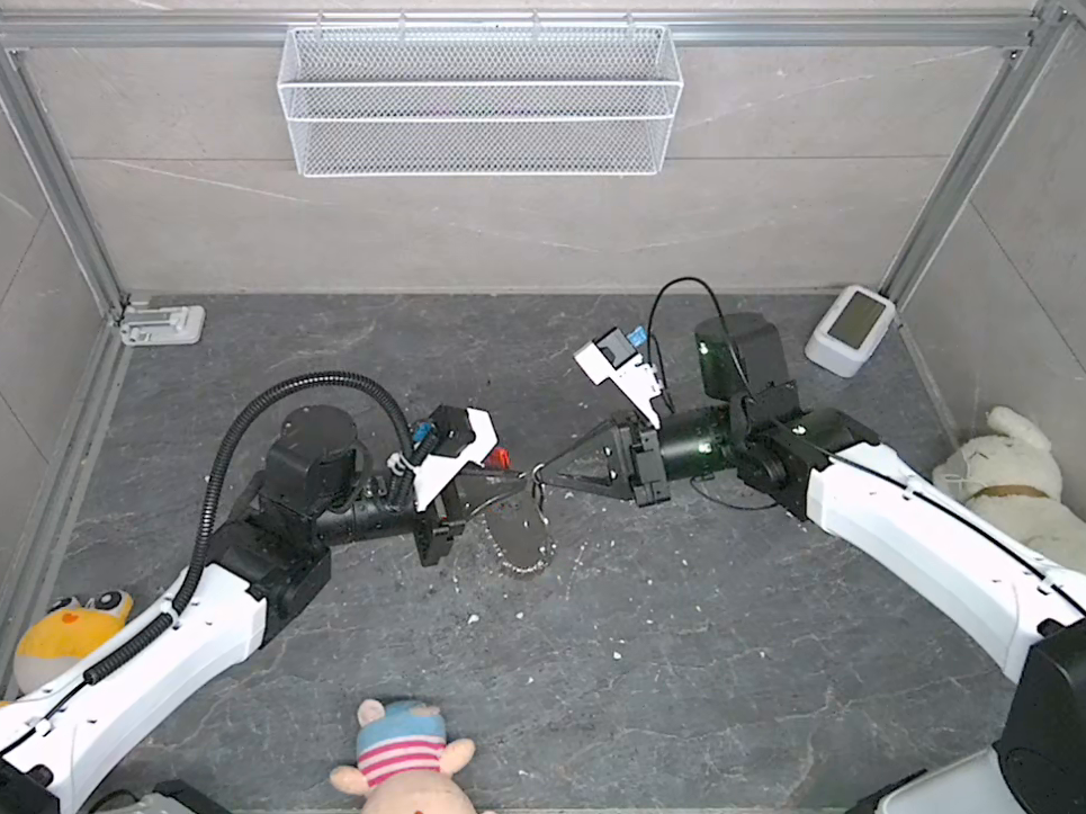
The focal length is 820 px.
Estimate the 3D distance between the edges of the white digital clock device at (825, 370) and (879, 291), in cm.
16.0
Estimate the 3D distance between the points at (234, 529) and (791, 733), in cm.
60.9
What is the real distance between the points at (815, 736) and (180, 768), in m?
0.640
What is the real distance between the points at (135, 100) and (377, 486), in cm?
65.8
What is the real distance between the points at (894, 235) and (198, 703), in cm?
110.7
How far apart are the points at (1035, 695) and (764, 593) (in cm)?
49.8
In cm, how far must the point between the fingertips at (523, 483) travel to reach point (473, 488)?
6.4
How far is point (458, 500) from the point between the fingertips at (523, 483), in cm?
8.0
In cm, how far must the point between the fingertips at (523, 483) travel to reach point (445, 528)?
10.4
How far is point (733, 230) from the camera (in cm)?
118.8
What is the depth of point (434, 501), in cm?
65.4
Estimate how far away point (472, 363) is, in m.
1.157
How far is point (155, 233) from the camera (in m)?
1.186
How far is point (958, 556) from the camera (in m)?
0.502
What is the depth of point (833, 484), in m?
0.580
